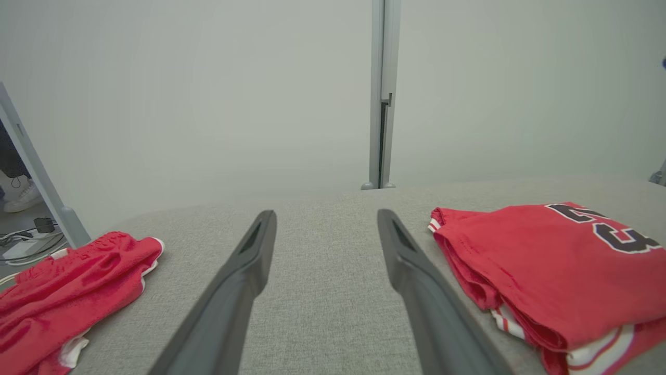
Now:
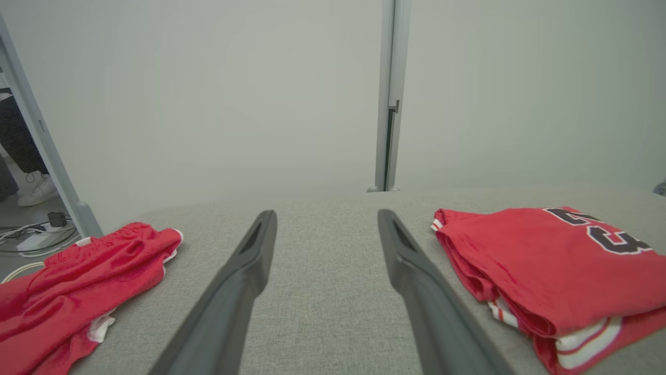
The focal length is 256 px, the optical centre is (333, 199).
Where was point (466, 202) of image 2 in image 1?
[464, 199]
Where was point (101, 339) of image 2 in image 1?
[73, 364]
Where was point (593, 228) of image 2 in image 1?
[599, 225]
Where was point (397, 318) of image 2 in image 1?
[394, 331]
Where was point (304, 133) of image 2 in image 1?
[294, 129]
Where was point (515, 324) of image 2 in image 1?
[521, 335]
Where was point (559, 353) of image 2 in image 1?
[570, 368]
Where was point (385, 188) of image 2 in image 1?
[379, 185]
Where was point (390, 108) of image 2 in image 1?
[383, 101]
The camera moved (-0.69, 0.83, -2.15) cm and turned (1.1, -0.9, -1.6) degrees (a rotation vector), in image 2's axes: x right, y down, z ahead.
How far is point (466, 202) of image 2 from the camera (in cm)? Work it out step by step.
Same point in image 1: (464, 199)
Lens distortion: small
Corrected for the turn = (464, 199) rotated by (-1.1, 0.9, 1.6) degrees = (469, 208)
Disparity in y = 208 - 202 = 6 px, too small to triangulate
Estimated depth ≈ 43.6 cm
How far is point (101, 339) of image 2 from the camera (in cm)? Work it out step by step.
Same point in image 1: (73, 364)
Lens distortion: too large to triangulate
Estimated depth ≈ 22.2 cm
